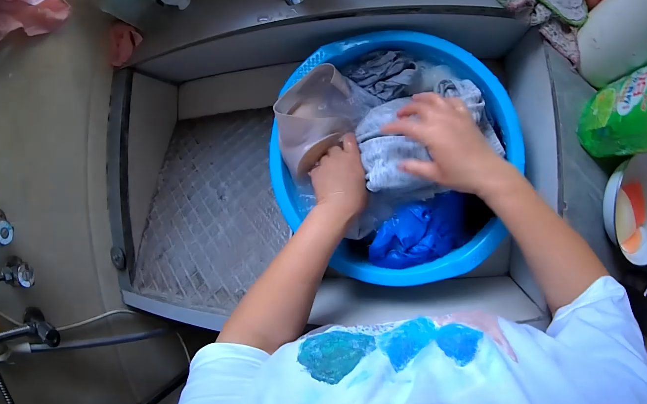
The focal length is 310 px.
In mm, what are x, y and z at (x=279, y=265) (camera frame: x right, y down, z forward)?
(-52, 75, 349)

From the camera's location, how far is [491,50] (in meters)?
0.475

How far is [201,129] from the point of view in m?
0.620

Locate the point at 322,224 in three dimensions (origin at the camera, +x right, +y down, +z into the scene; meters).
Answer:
(-0.001, 0.027, 0.372)

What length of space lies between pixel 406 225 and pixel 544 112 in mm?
272

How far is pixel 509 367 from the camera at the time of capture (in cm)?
18.3

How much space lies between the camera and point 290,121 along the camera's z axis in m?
0.429

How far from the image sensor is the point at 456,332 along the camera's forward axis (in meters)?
0.243

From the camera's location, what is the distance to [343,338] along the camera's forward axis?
10.59 inches

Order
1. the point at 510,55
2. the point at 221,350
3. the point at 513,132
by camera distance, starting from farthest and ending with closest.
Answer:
the point at 510,55
the point at 513,132
the point at 221,350

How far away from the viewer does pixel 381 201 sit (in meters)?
0.439

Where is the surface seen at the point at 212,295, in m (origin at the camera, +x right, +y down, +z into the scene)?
(-0.188, 0.158, 0.472)

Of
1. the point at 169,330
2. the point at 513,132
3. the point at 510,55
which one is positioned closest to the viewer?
the point at 513,132

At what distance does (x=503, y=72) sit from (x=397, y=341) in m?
0.538

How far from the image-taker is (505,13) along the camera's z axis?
0.310 metres

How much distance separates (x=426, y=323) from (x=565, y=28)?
436mm

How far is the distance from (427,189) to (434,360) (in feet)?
0.856

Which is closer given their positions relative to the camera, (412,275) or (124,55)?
(412,275)

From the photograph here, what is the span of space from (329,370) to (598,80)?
1.579ft

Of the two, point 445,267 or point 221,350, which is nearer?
point 221,350

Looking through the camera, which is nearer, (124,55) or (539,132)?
(539,132)

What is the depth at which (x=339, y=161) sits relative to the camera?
43.1 centimetres

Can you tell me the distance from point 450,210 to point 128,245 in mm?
584
